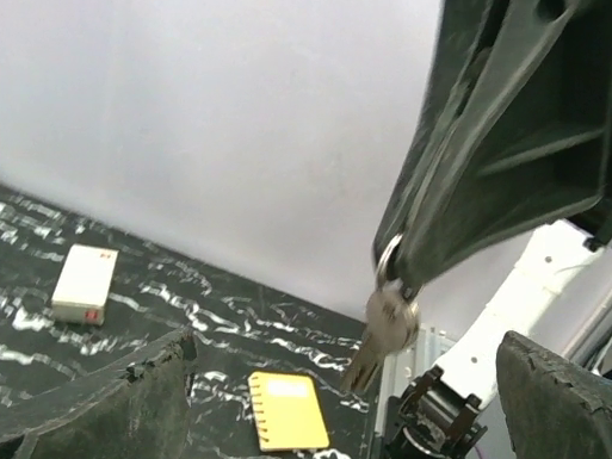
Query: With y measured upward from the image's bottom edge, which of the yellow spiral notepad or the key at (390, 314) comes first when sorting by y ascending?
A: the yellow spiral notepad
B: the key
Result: A: the yellow spiral notepad
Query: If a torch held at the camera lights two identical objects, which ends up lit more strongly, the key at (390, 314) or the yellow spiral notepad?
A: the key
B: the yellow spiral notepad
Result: A: the key
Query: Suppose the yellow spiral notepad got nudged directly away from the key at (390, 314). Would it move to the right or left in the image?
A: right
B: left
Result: B: left
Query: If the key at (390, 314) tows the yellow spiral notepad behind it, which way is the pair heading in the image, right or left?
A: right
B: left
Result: A: right
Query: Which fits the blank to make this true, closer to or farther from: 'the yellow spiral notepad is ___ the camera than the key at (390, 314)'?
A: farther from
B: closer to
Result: A: farther from
